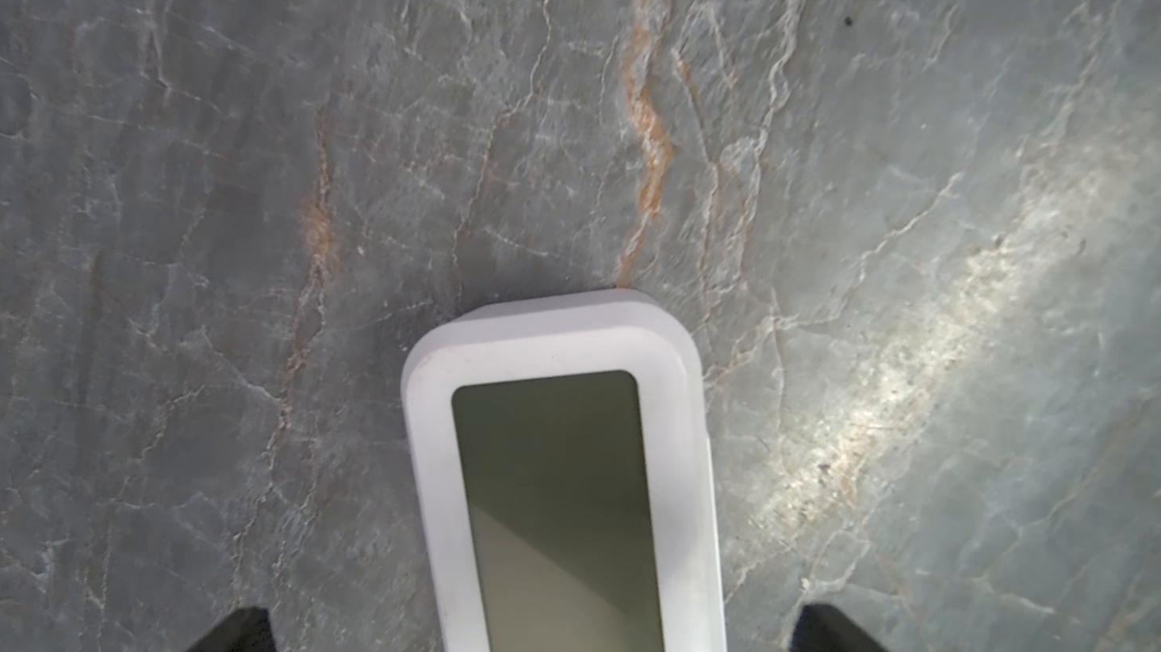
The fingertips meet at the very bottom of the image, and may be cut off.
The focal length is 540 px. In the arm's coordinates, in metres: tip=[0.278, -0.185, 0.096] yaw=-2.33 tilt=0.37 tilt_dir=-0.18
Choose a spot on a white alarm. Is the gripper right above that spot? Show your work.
White alarm: pixel (554, 394)
Going straight down, the gripper lands at: (549, 541)
Offset right in the picture ≈ 0.001 m
Offset up in the picture ≈ 0.033 m
Picture right, in the arm's axes = (cos(yaw), sin(yaw)) = (cos(-2.33), sin(-2.33)) = (-0.688, -0.725)
Picture up, in the arm's axes = (-sin(yaw), cos(yaw)) = (0.725, -0.688)
Move = offset right × picture right + offset up × picture up = 0.001 × (-0.688, -0.725) + 0.033 × (0.725, -0.688) = (0.023, -0.023) m
New position = tip + move = (0.278, -0.185) + (0.023, -0.023) = (0.301, -0.208) m
Distance to move = √(0.023² + (-0.023)²) = 0.033 m
Lined up (within 0.02 m)? 0.033 ≥ 0.02, so no
